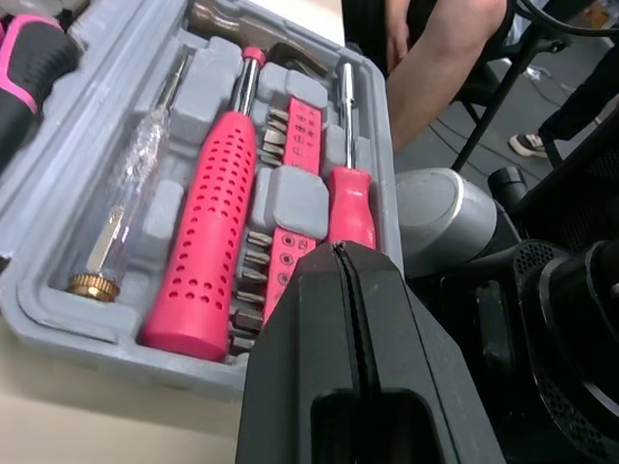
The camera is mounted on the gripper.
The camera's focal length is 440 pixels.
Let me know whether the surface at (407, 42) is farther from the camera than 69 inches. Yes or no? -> no
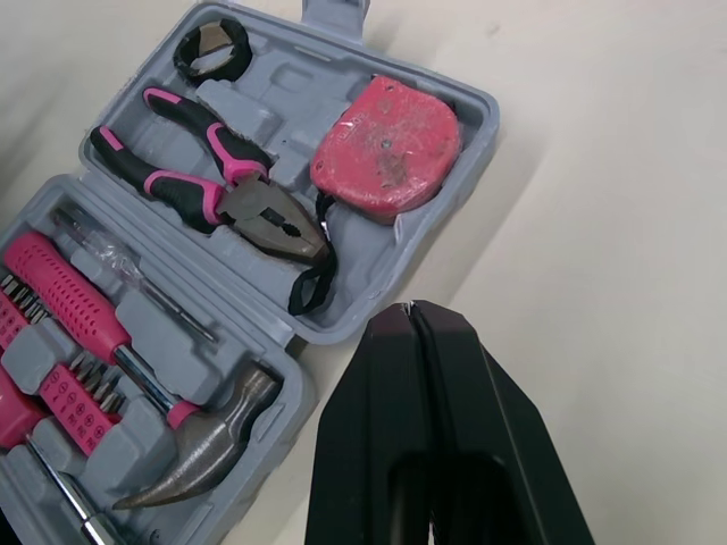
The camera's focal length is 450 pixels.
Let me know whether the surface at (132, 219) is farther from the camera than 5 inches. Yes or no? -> yes
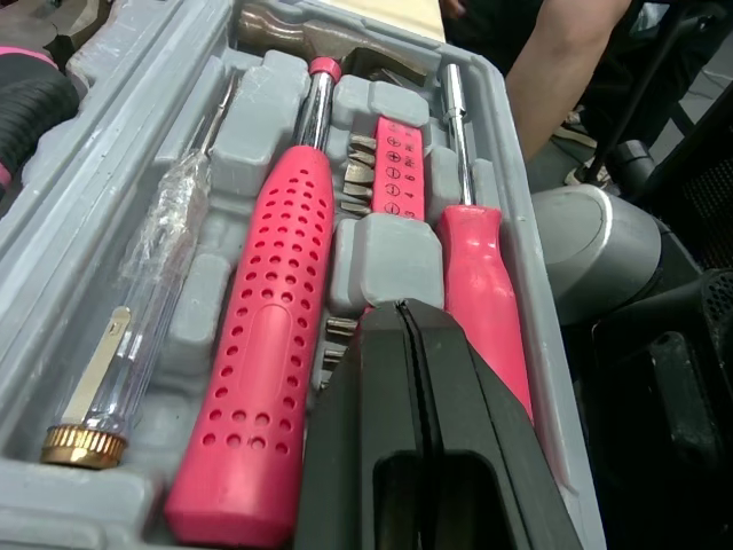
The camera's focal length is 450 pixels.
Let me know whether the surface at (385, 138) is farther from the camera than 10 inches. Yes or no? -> no
